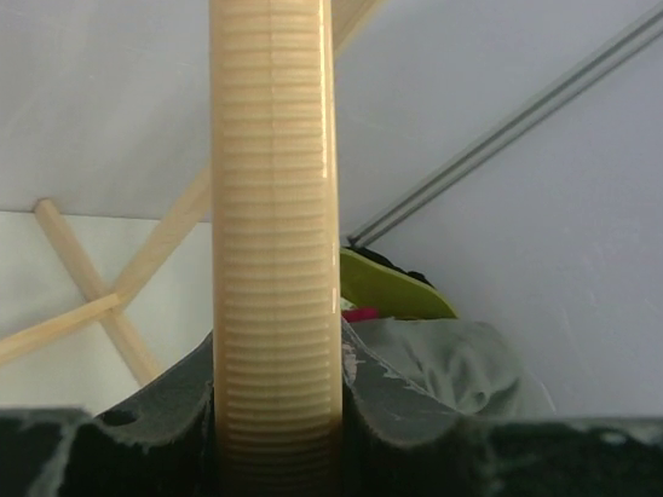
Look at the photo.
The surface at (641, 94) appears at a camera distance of 722 mm.
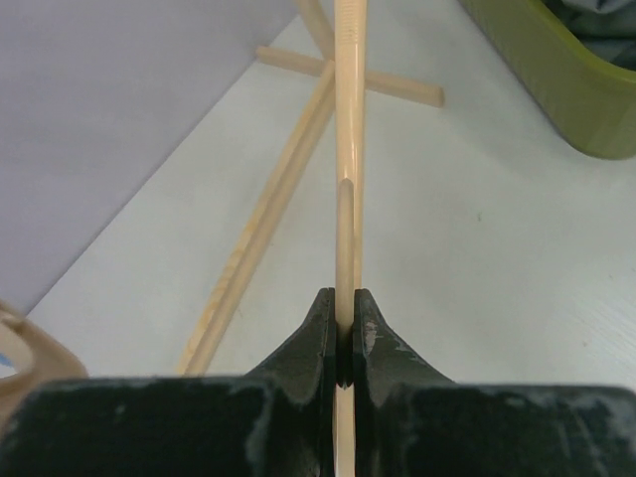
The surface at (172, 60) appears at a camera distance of 548 mm.
